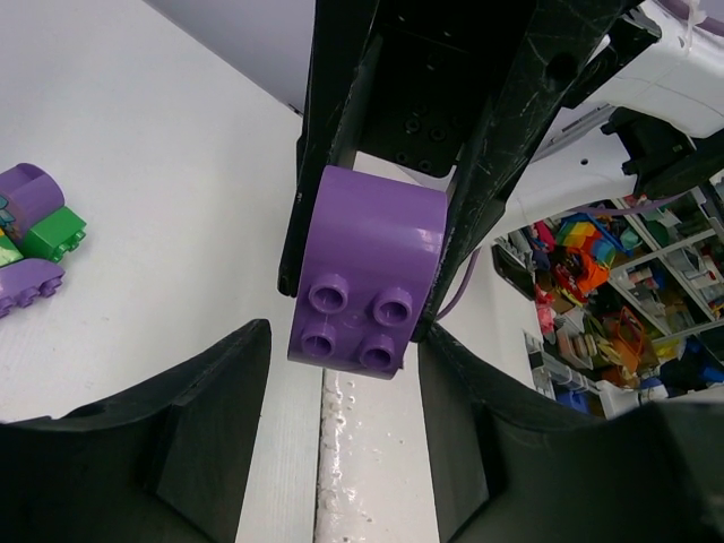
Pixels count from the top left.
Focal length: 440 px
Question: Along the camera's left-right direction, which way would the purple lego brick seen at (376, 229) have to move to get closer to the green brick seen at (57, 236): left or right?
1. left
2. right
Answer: 1. left

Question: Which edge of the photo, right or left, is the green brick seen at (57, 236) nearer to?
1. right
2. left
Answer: 2. left

